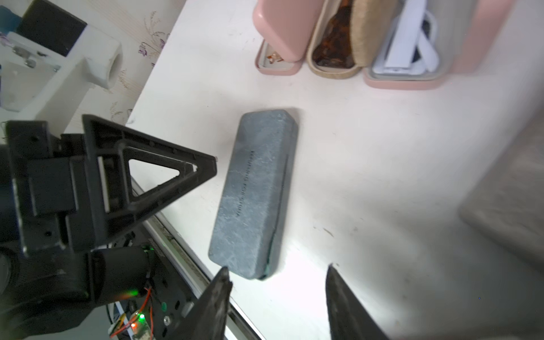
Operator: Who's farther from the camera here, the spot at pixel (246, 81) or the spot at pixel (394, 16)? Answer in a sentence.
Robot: My answer is the spot at pixel (246, 81).
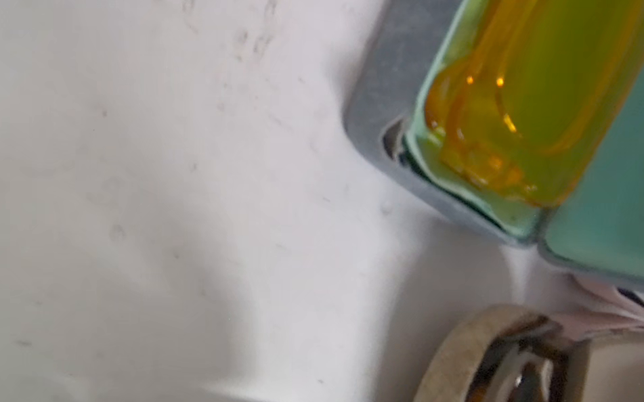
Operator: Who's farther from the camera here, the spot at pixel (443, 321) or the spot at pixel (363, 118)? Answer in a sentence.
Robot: My answer is the spot at pixel (443, 321).
